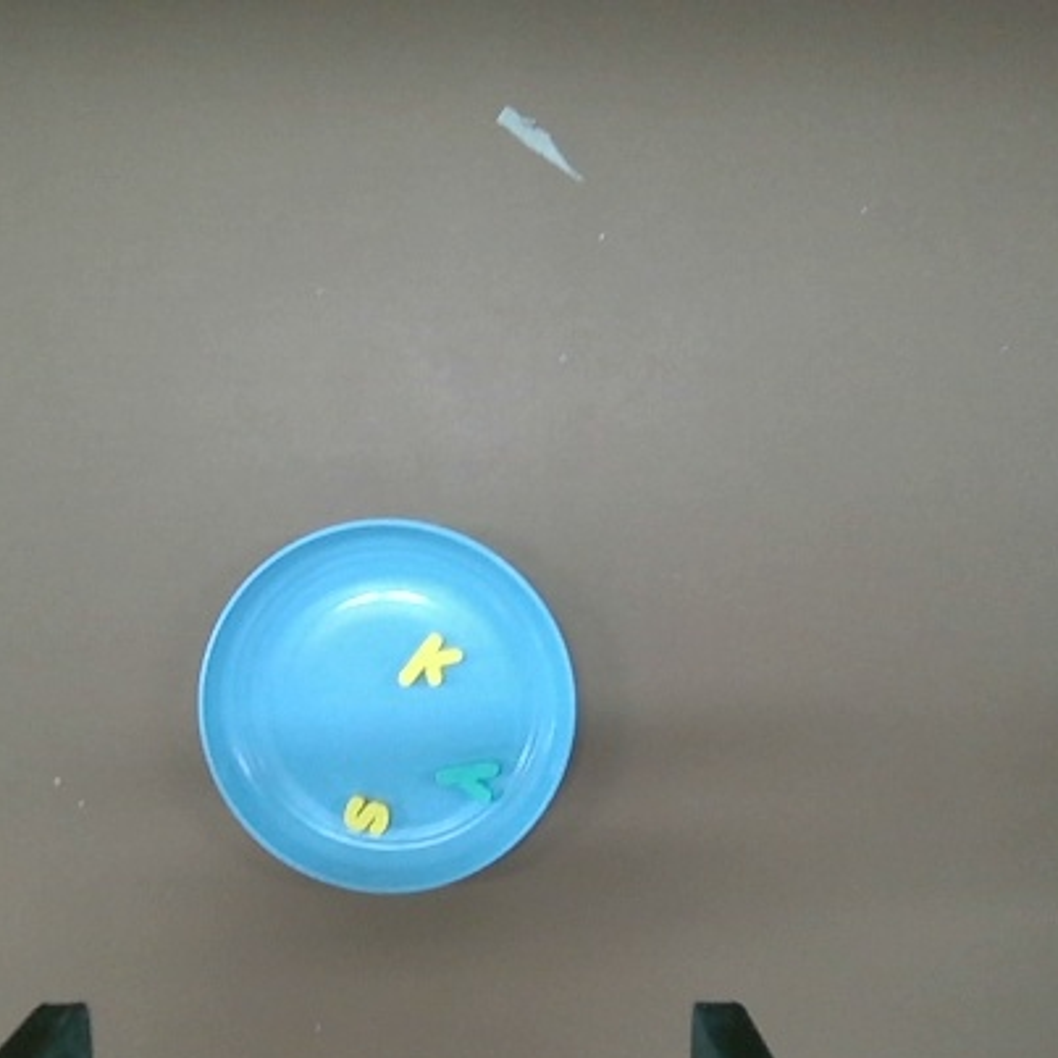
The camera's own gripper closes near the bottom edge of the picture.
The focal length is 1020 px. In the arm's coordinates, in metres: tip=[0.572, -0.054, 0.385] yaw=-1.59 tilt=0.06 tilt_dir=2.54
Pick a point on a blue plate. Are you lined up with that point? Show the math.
Blue plate: pixel (384, 670)
Spot straight below the gripper: (463, 660)
Offset right in the picture ≈ -0.043 m
Offset up in the picture ≈ -0.005 m
Picture right, in the arm's axes = (cos(yaw), sin(yaw)) = (cos(-1.59), sin(-1.59)) = (-0.019, -1.000)
Picture up, in the arm's axes = (-sin(yaw), cos(yaw)) = (1.000, -0.019)
Move = offset right * picture right + offset up * picture up = -0.043 * (-0.019, -1.000) + (-0.005) * (1.000, -0.019) = (-0.004, 0.043) m
Goal = tip + move = (0.572, -0.054) + (-0.004, 0.043) = (0.568, -0.011) m
Length of the move = sqrt((-0.004)^2 + 0.043^2) = 0.043 m
Lined up (within 0.02 m)? 0.043 >= 0.02, so no
